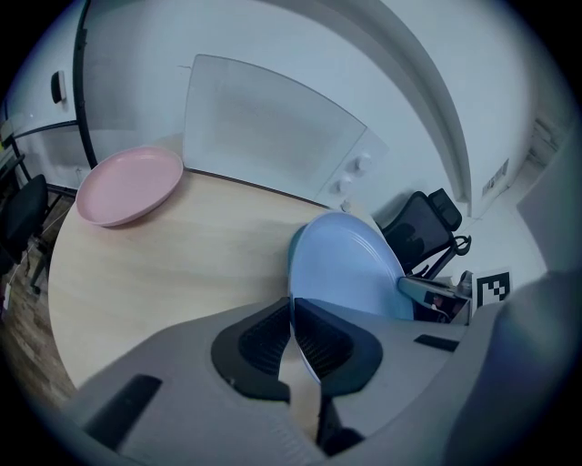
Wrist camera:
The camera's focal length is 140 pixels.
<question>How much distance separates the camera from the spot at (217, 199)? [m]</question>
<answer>about 0.273 m</answer>
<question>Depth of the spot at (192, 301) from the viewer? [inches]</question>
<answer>about 6.1 in</answer>
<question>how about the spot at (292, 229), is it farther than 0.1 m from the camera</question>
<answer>yes</answer>
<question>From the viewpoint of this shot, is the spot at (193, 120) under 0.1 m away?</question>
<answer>no</answer>
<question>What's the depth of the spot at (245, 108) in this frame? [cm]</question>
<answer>about 19.2 cm</answer>
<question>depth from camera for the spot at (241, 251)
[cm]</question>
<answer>about 23.3 cm</answer>
